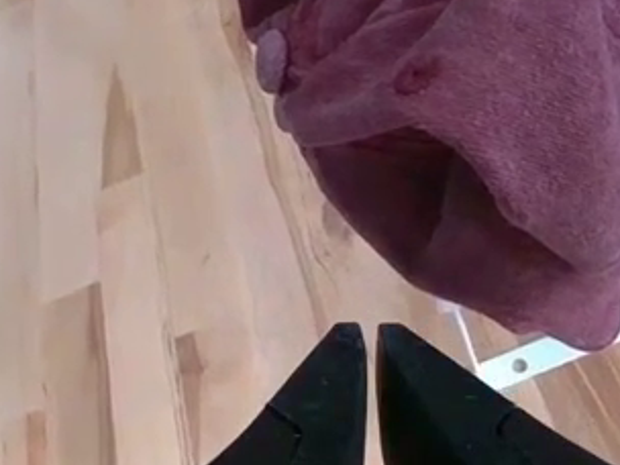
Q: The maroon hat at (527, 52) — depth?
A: about 4.6 in
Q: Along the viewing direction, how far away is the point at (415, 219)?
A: about 7.4 in
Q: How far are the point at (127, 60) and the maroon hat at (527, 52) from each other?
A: about 17.2 in
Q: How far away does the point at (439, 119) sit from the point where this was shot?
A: about 4.5 in
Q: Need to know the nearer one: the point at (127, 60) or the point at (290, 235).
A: the point at (290, 235)
